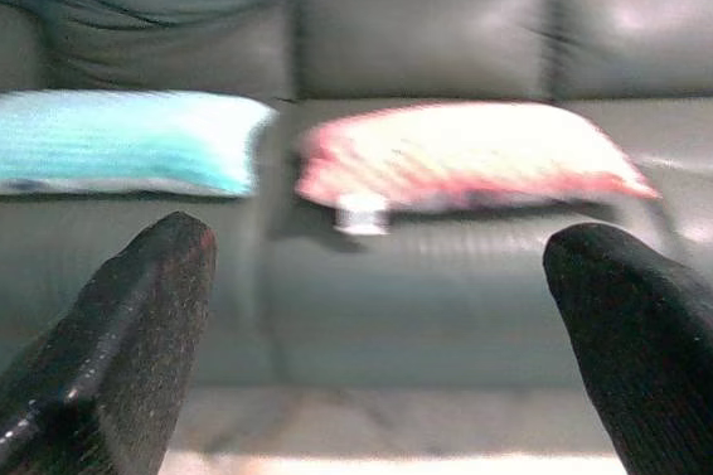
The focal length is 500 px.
Longest visible extent of the pink pillow near (x=431, y=158)? In mm, please. Just the number. 413
